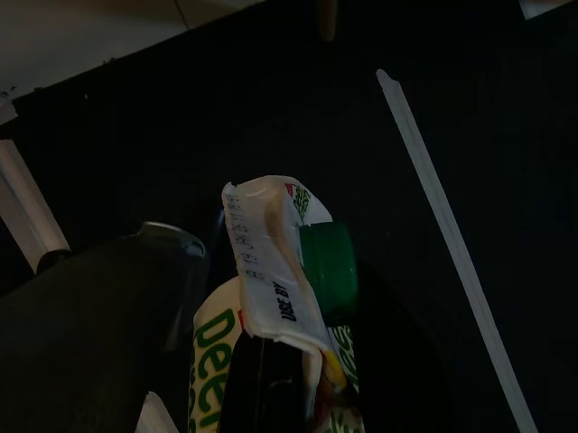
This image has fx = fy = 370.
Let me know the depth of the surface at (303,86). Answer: about 653mm
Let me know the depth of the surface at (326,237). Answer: about 87mm
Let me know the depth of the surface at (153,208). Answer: about 652mm
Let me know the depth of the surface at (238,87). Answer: about 645mm
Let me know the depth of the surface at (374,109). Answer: about 661mm
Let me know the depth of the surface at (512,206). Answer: about 684mm
